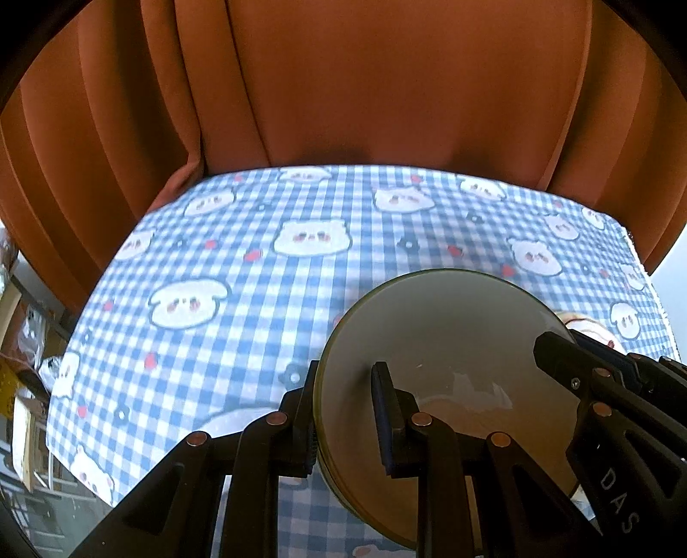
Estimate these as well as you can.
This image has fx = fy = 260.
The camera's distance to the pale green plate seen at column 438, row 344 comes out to 5.4 inches.
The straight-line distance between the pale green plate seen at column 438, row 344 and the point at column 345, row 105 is 16.6 inches.
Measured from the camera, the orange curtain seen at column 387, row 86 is 12.7 inches away.
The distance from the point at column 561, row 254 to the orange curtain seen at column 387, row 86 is 15.9 inches.
